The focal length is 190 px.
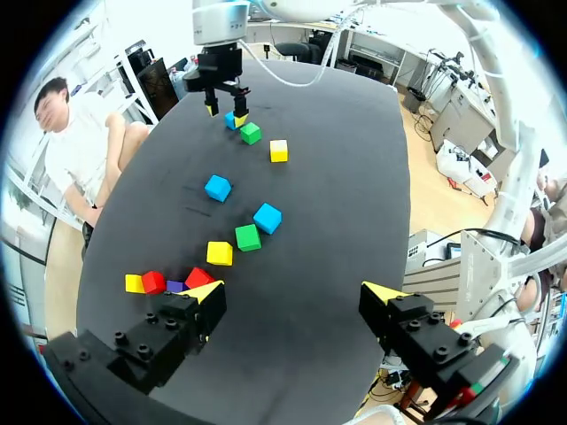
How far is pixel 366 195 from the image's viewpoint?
322mm

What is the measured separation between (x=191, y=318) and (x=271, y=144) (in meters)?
0.311

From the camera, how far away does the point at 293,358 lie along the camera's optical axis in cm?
21.6

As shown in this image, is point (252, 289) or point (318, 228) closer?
point (252, 289)

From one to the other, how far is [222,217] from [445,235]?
1531mm

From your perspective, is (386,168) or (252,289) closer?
(252,289)

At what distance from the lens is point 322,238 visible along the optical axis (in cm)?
28.9

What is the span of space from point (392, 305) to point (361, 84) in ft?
2.233

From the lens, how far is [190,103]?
0.430 m

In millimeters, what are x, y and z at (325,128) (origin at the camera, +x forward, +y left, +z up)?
(384, -76, 198)

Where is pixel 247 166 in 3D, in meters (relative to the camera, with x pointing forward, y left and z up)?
(0.336, 0.084, 0.094)

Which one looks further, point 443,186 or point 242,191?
point 443,186

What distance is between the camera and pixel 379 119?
0.416 metres

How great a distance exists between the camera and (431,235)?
2.408 feet

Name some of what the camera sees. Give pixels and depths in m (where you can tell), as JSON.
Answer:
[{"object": "yellow cube", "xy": [134, 283]}, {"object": "red cube", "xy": [154, 282], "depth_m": 0.219}, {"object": "purple cube", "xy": [174, 287], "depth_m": 0.220}]

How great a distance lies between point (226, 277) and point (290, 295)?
99 millimetres

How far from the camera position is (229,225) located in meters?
0.292

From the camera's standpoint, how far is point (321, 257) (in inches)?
10.92
